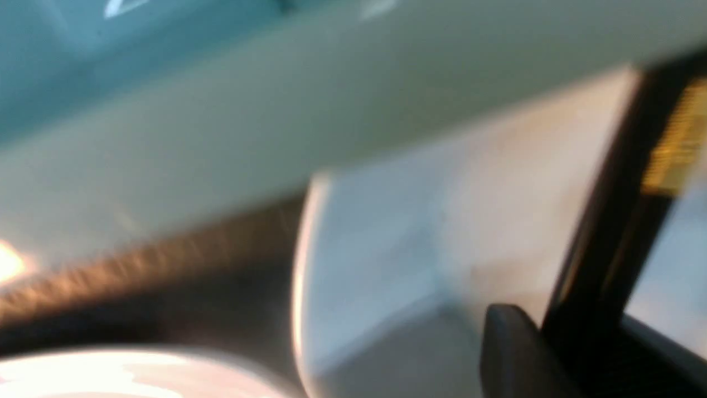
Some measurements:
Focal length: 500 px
pixel [677, 315] z distance from camera (centimetres)	13.1
far object pixel [286, 344] vs pixel [477, 15]	pixel [286, 344]
pixel [515, 149] depth (from camera) (centimetres)	12.3
direct distance pixel [173, 33]–pixel [111, 37] (centimetres)	1.7
pixel [111, 37] distance to camera (centimetres)	13.2
